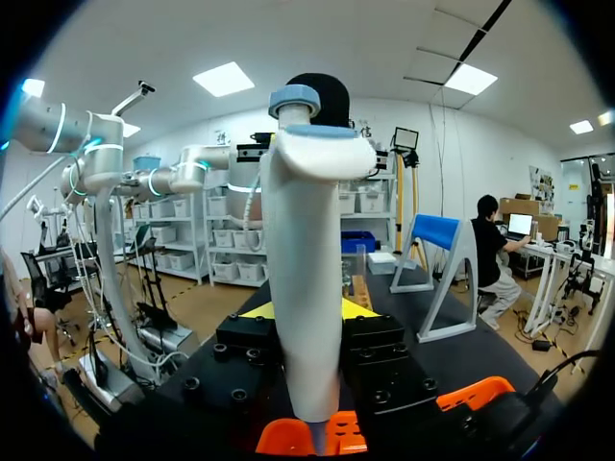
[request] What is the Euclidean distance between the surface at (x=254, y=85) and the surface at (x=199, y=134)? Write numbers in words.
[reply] one hundred forty-seven centimetres
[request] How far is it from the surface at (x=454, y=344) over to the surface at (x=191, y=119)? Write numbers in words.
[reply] four hundred centimetres
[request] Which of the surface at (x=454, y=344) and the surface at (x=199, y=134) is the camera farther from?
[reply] the surface at (x=199, y=134)
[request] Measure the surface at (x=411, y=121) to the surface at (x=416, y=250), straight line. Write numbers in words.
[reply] one hundred eighty-two centimetres
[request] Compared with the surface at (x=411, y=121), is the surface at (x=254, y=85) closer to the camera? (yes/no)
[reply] yes
